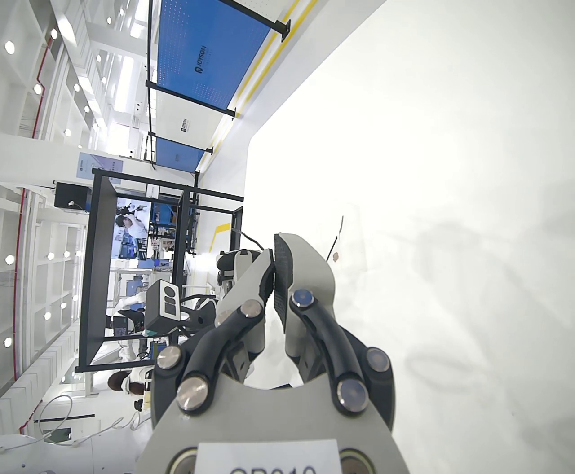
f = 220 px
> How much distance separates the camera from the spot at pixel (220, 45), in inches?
I'd say 92.3 in.
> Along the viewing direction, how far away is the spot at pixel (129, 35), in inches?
About 123.0 in.
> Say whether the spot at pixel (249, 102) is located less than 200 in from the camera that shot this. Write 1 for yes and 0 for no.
1
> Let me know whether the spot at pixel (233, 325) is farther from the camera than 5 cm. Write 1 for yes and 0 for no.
1
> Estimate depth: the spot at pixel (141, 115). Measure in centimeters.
About 413.9 cm.
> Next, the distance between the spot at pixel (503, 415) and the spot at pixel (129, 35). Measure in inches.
Straight line: 204.8 in.
